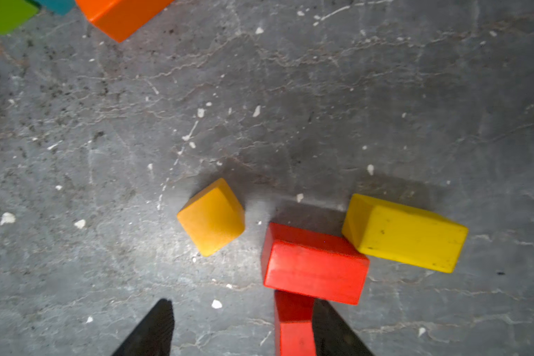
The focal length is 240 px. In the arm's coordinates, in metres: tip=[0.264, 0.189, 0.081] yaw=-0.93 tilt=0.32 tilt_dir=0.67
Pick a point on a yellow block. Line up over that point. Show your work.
Yellow block: at (399, 233)
Going straight down, the gripper lands at: (251, 236)
Gap right in the picture ≈ 0.086 m
Gap up in the picture ≈ 0.015 m
Picture right, in the arm's axes = (cos(yaw), sin(yaw)) = (cos(-0.93), sin(-0.93)) = (0.598, -0.802)
Picture up, in the arm's axes = (-sin(yaw), cos(yaw)) = (0.802, 0.598)
Move = gap right × picture right + gap up × picture up = 0.086 × (0.598, -0.802) + 0.015 × (0.802, 0.598) = (0.063, -0.060) m
Target = tip + move = (0.264, 0.189) + (0.063, -0.060) = (0.327, 0.129) m
Distance to move = √(0.063² + (-0.060)²) = 0.087 m
Already lined up (within 0.02 m)? 0.087 ≥ 0.02, so no
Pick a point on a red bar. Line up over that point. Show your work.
Red bar: at (311, 263)
Going straight down, the gripper lands at: (251, 236)
Gap right in the picture ≈ 0.036 m
Gap up in the picture ≈ -0.004 m
Picture right, in the arm's axes = (cos(yaw), sin(yaw)) = (cos(-0.93), sin(-0.93)) = (0.598, -0.802)
Picture up, in the arm's axes = (-sin(yaw), cos(yaw)) = (0.802, 0.598)
Move = gap right × picture right + gap up × picture up = 0.036 × (0.598, -0.802) + (-0.004) × (0.802, 0.598) = (0.018, -0.031) m
Target = tip + move = (0.264, 0.189) + (0.018, -0.031) = (0.282, 0.158) m
Distance to move = √(0.018² + (-0.031)²) = 0.036 m
Already lined up (within 0.02 m)? 0.036 ≥ 0.02, so no
